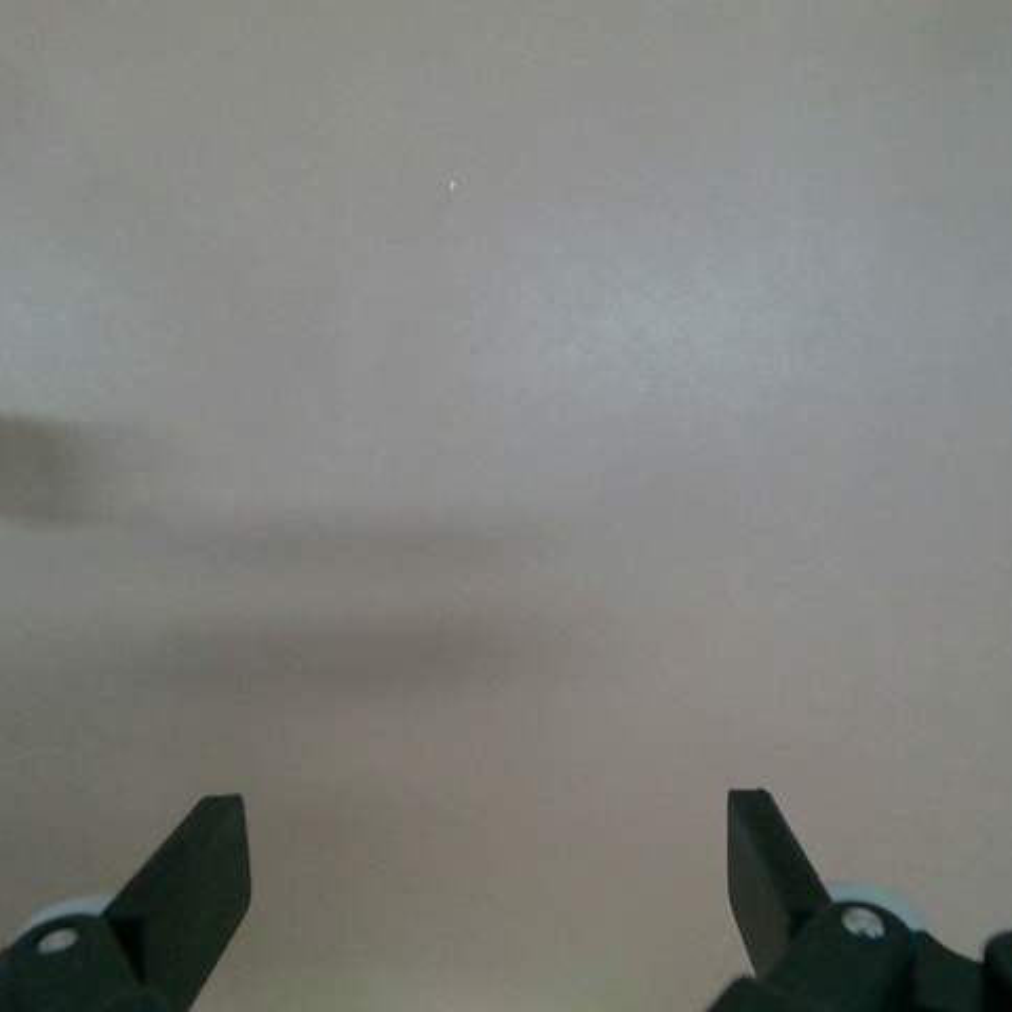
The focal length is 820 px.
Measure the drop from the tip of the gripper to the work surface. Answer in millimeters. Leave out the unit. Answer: 460
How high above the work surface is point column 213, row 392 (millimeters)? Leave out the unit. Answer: 0
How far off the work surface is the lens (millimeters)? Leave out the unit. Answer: 616
